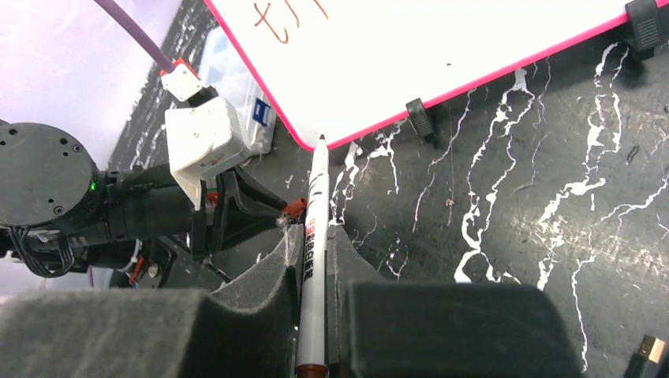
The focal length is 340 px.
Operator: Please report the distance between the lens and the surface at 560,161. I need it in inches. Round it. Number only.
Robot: 10
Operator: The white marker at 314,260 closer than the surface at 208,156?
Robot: Yes.
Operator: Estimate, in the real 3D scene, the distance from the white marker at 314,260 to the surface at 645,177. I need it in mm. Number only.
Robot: 229
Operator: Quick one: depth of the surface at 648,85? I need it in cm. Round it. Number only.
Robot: 23
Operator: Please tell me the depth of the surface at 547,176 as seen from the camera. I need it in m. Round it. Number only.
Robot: 0.25
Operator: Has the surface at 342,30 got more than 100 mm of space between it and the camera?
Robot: Yes.
